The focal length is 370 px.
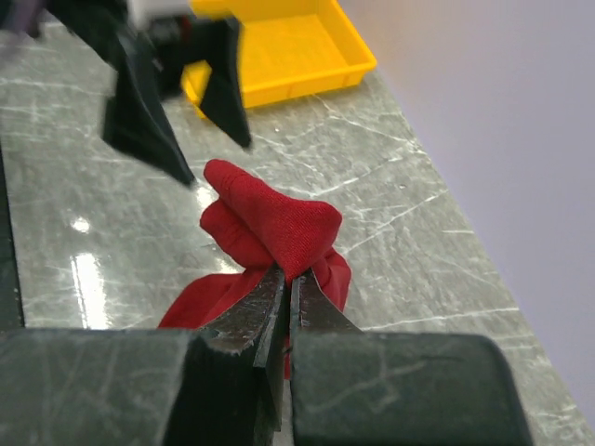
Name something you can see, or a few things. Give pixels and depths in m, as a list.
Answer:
- table [93, 232]: 0.529 m
- red t-shirt [279, 228]: 0.131 m

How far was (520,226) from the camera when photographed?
581 mm

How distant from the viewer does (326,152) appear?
0.675m

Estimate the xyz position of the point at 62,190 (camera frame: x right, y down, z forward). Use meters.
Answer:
(-0.364, -0.045, 0.546)

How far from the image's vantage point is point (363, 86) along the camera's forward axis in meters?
0.767

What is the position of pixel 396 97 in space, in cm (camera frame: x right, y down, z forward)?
(19.3, -26.1, 76.8)

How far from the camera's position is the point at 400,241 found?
0.628 m

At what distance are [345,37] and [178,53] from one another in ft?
1.736

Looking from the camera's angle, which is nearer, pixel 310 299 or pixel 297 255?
pixel 310 299

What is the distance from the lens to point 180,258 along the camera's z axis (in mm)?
539

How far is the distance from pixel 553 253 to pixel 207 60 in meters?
0.543

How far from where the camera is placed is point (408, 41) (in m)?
0.692

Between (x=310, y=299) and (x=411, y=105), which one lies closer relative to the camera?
(x=310, y=299)

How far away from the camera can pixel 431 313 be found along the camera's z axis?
584 millimetres

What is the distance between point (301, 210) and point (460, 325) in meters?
0.550

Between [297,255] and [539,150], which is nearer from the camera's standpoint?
[297,255]

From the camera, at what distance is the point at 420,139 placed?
0.736m

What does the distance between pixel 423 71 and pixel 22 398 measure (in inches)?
29.69
